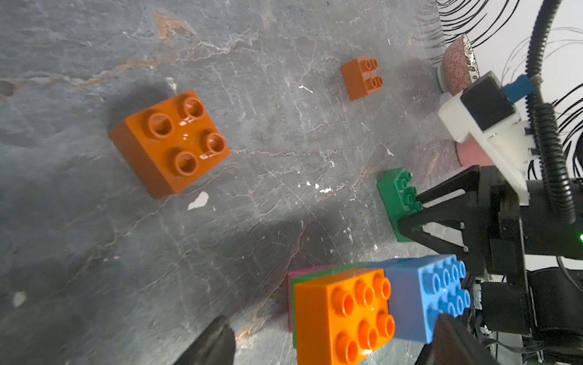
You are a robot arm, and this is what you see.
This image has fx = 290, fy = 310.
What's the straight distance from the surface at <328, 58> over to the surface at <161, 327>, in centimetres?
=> 21 cm
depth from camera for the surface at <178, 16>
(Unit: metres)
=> 0.15 m
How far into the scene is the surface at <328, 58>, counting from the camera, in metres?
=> 0.25 m
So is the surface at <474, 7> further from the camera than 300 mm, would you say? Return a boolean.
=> True
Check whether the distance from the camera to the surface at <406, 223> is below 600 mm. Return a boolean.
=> True
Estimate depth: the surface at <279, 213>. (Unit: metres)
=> 0.18 m
